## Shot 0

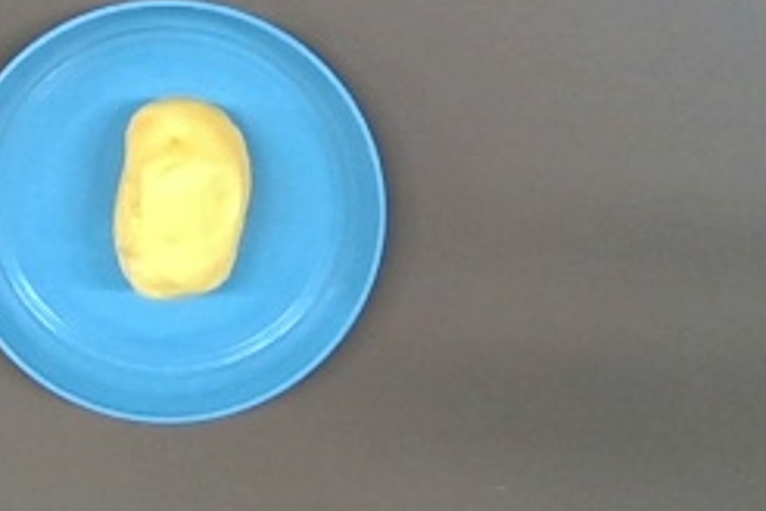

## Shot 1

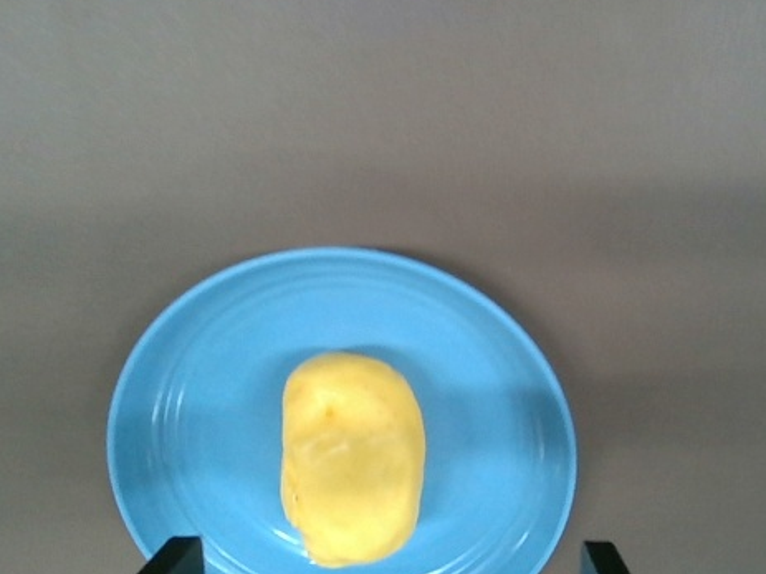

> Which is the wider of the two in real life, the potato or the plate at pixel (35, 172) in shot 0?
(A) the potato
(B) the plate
(B)
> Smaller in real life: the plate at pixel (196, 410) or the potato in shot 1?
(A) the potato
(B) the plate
(A)
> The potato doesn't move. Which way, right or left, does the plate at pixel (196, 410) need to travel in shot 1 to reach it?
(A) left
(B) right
(B)
